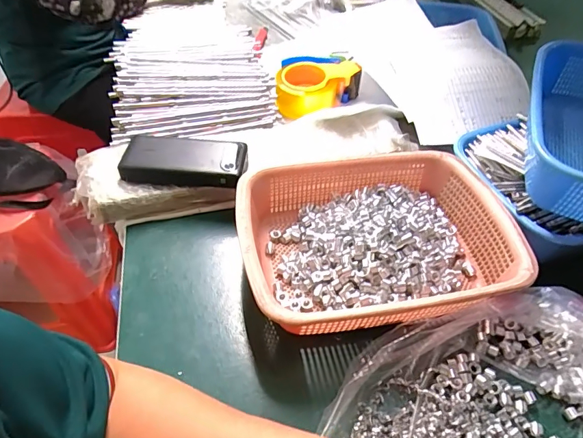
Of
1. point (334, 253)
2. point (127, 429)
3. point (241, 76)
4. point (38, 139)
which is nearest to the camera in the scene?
point (127, 429)

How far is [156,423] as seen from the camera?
11.95 inches

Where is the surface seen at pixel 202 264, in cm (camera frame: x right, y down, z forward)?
(-10.4, 5.4, 49.0)

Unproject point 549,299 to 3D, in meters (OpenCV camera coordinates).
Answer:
(0.279, 0.087, 0.449)

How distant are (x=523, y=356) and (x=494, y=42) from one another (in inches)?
22.99

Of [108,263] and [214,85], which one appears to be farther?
[108,263]

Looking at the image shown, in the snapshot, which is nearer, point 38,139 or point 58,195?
point 58,195

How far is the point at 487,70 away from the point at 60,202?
922 mm

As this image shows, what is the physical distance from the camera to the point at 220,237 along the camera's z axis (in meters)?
0.53

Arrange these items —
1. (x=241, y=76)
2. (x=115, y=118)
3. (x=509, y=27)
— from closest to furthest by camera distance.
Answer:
(x=115, y=118), (x=241, y=76), (x=509, y=27)

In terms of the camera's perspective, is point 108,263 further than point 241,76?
Yes

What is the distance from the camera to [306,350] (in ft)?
1.41

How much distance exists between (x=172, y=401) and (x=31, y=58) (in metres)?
0.97

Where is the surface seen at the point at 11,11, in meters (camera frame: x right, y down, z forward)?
(-0.594, -0.441, 0.883)

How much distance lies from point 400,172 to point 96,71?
82.6 cm

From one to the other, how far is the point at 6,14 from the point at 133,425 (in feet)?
3.18

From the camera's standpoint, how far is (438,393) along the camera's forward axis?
0.39 metres

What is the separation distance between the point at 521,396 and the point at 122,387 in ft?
1.17

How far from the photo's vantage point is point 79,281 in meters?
0.97

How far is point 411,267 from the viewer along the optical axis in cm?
46.1

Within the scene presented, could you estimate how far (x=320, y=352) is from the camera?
42.9 centimetres

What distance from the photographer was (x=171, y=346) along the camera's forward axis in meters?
0.42

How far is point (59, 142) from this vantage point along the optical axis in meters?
1.09
